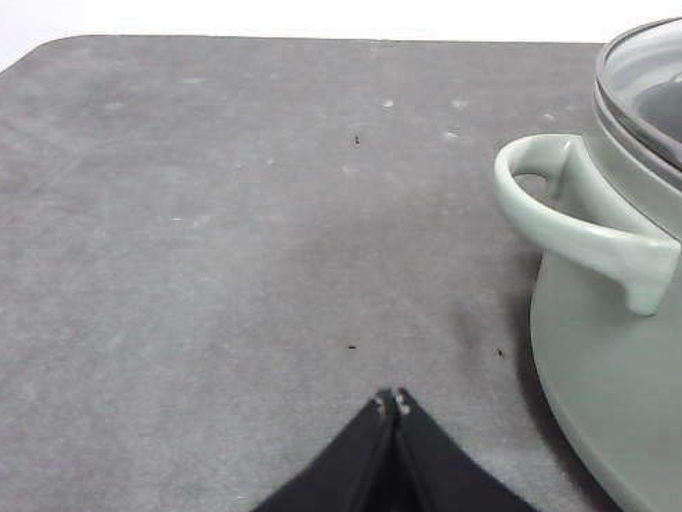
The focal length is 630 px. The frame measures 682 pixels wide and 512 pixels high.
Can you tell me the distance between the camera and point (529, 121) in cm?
53.6

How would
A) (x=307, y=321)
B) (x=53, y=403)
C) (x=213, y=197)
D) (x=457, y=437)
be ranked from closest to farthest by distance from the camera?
(x=457, y=437)
(x=53, y=403)
(x=307, y=321)
(x=213, y=197)

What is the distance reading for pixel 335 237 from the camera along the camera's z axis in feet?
1.272

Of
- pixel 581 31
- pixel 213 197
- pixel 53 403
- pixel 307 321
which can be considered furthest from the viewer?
pixel 581 31

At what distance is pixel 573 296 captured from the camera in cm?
20.9

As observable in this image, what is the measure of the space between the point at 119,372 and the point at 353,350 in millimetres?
107

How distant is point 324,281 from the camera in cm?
34.9

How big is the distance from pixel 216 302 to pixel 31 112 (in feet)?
1.072

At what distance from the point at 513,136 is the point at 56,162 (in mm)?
349

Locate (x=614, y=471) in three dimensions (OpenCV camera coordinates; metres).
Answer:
(0.091, 0.072, 0.200)

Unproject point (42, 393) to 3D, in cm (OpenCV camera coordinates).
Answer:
(-13.0, 6.0, 28.5)

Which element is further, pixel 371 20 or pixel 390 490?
pixel 371 20

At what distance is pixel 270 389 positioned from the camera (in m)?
0.283

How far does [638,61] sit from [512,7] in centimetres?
52.2

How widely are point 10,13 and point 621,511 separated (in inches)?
30.92

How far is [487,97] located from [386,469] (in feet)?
1.725

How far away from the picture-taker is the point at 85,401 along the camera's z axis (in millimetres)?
280

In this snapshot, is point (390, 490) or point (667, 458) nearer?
point (390, 490)

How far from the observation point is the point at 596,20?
2.358 feet

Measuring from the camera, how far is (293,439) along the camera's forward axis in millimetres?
259

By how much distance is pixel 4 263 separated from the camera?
14.57 inches

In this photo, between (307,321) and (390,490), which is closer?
(390,490)

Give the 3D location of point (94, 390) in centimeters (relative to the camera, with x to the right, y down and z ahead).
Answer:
(-10.8, 6.0, 28.6)
